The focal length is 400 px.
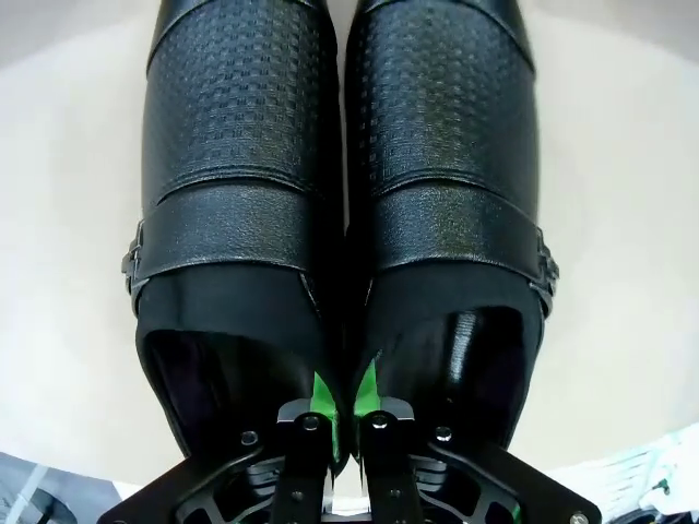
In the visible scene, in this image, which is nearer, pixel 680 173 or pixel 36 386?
pixel 680 173

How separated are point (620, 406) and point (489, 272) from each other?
0.836ft

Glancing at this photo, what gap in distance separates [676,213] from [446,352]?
0.698ft

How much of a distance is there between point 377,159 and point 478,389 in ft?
0.272

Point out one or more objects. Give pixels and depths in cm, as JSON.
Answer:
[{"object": "counter", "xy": [66, 217], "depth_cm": 18.4}]

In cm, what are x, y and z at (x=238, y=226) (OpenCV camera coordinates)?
(-2.9, -1.1, 10.2)

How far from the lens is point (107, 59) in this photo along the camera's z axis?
0.157 m

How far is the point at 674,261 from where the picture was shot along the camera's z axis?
0.211 meters

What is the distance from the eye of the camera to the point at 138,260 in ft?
0.354

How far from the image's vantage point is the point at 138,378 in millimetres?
219

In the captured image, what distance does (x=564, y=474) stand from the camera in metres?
0.455

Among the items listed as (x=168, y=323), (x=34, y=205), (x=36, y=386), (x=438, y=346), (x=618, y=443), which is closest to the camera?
(x=168, y=323)

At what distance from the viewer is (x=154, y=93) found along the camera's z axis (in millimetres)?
120

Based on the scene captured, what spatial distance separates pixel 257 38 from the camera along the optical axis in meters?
0.112

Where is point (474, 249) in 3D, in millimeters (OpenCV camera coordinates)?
(35, -5, 105)

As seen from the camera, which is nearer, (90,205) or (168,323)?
(168,323)

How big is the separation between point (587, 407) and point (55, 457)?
1.434 ft

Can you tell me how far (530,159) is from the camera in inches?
5.05
